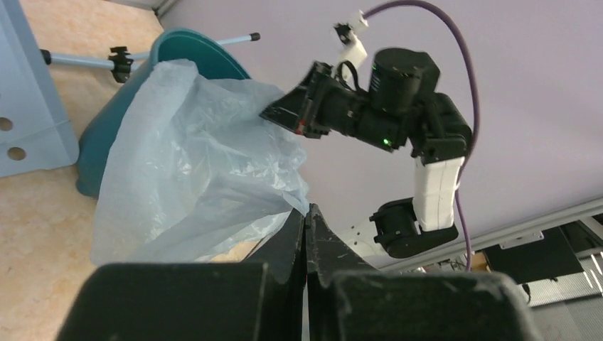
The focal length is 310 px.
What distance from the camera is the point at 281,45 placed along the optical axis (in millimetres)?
847

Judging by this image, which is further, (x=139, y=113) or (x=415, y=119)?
(x=415, y=119)

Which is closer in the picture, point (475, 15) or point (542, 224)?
point (475, 15)

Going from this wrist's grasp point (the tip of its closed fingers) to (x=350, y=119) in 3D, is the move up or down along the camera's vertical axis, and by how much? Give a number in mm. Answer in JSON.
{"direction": "up", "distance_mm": 84}

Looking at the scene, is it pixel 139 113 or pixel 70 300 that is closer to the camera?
pixel 139 113

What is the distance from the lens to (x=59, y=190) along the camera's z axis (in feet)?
1.555

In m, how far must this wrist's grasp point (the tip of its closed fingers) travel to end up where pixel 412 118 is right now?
0.265

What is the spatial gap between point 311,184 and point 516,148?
0.545m

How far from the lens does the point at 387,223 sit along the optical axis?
1.895 feet

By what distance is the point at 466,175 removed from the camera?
0.797 meters

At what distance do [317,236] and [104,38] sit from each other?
0.797m

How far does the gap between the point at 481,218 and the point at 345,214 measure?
0.370 meters

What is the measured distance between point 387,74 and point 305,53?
1.843ft

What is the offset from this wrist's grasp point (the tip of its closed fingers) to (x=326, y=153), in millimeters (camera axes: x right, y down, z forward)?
(57, -68, 751)

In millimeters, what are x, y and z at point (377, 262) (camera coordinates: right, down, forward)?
(207, 267, 890)

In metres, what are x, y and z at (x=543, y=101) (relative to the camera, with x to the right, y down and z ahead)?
(0.544, -0.158, 0.697)

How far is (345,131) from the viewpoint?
401mm

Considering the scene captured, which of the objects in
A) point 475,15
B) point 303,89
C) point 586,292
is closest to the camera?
point 303,89

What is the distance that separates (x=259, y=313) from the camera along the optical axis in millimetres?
33

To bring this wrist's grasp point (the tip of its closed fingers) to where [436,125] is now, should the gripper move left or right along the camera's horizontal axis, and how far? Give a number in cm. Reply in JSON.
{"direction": "right", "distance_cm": 15.4}

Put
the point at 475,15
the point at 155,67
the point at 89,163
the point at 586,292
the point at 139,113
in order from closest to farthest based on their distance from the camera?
the point at 139,113 → the point at 155,67 → the point at 89,163 → the point at 475,15 → the point at 586,292

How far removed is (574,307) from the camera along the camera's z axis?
336.0cm

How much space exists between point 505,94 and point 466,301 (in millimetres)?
844

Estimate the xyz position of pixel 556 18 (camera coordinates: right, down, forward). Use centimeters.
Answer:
(53.2, -32.3, 64.7)

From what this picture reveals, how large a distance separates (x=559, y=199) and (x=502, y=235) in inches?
6.12

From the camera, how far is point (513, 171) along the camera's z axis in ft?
2.490

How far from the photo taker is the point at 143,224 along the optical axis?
11.15 inches
